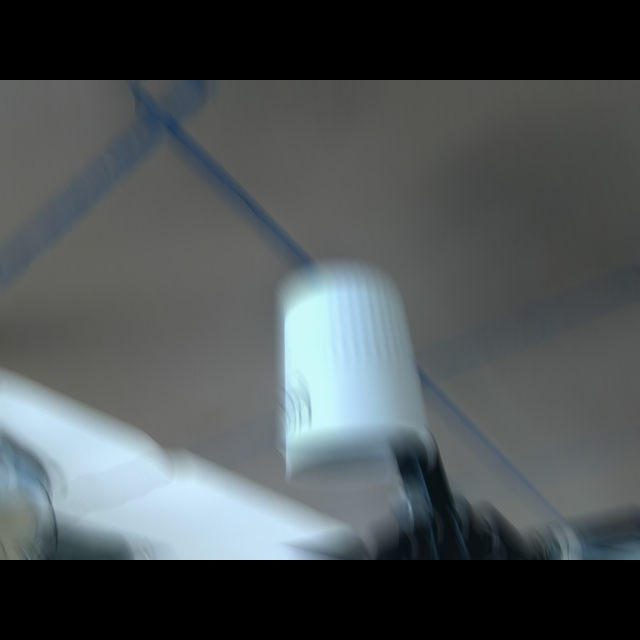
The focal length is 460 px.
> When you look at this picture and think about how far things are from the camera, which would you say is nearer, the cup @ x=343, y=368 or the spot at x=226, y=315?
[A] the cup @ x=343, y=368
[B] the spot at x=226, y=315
[A]
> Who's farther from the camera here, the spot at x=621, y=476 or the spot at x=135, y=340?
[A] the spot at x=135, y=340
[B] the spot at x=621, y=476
[B]
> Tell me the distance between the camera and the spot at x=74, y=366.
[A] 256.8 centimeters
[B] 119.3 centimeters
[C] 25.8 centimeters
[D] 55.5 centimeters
[D]
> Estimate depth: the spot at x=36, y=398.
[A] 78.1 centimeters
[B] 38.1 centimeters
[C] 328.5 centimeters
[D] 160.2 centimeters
[A]
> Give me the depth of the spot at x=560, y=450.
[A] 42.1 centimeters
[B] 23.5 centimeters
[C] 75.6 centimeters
[C]
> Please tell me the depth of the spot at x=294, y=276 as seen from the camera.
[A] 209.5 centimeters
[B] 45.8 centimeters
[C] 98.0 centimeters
[B]
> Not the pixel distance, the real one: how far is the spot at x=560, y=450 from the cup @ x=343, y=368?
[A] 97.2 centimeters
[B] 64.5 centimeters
[B]
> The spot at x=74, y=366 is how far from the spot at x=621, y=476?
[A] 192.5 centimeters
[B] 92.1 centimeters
[B]
